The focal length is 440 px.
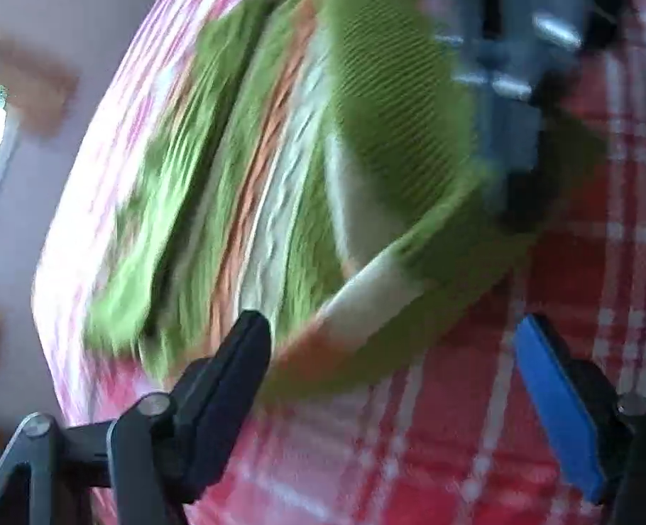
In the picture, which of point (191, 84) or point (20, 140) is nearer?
point (191, 84)

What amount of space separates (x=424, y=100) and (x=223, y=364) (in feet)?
0.543

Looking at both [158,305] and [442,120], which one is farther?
[158,305]

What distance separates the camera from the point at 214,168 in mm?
342

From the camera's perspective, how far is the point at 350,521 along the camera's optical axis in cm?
17.9

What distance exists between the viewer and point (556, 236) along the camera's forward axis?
0.166 m

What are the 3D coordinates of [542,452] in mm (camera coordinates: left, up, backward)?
(-80, -76, -141)

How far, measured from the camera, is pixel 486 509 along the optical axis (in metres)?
0.146

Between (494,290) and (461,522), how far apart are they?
102mm

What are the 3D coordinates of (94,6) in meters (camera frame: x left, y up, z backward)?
(1.298, 1.293, -1.816)

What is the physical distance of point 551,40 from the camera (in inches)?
2.90

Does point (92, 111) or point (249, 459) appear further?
point (92, 111)

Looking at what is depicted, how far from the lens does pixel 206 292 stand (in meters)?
0.289

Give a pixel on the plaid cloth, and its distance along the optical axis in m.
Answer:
[401,488], 0.171 m

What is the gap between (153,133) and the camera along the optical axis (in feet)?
1.810

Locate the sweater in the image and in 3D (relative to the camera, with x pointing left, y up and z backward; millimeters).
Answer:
(287,147), at (24, 73, -274)

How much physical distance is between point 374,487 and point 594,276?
0.133m

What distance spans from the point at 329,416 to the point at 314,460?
0.025 metres

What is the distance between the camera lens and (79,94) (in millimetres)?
1889
